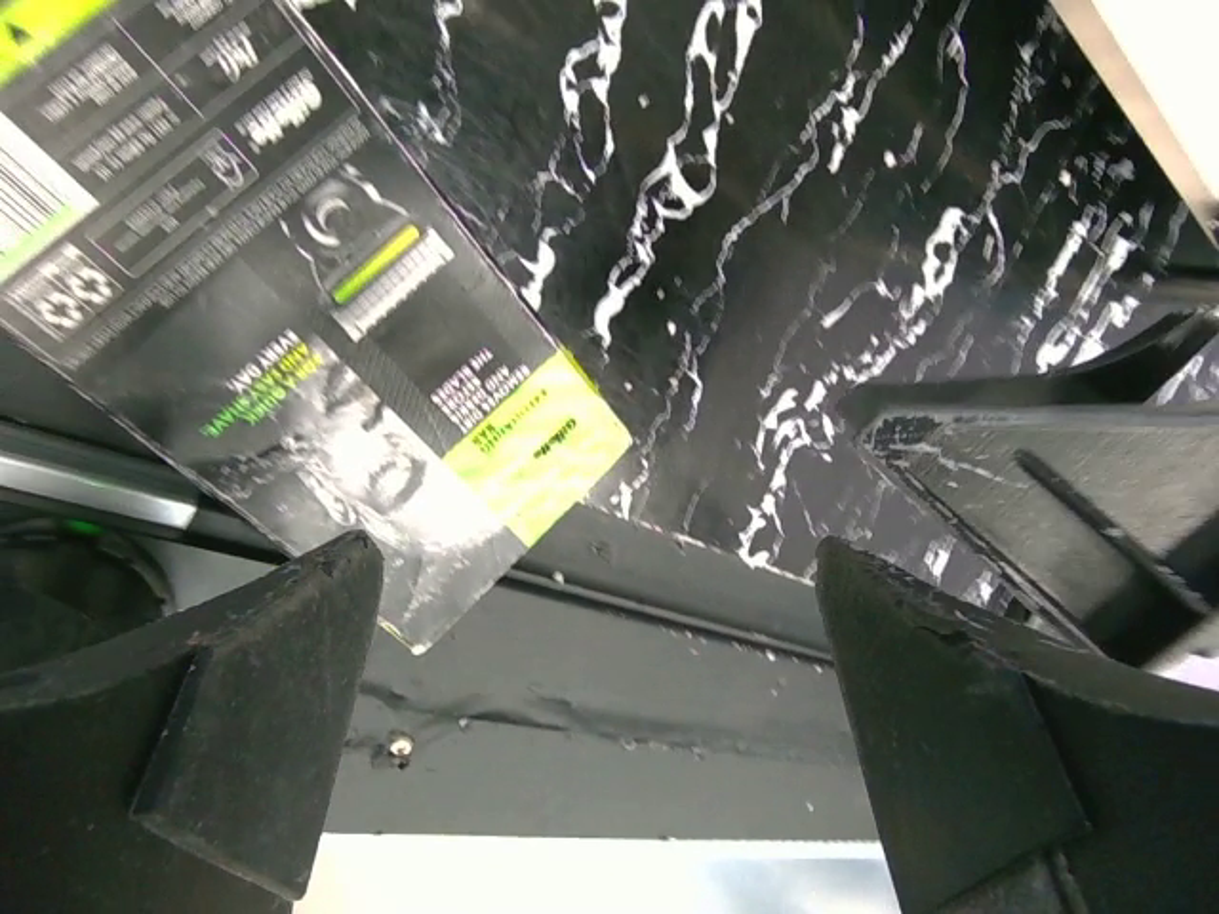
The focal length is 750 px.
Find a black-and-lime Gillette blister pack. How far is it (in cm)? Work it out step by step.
Pixel: (239, 267)
Opposite edges: (118, 420), (396, 146)
Apparent size = √((396 - 118)² + (420 - 146)²) = 390 px
Actual size ≈ 9.5 cm
Depth = focal length · actual size / apparent size = 750 · 9.5 / 390 = 18.3 cm
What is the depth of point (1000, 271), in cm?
39.5
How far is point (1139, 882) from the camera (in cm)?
6.6
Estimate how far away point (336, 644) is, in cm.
12.8
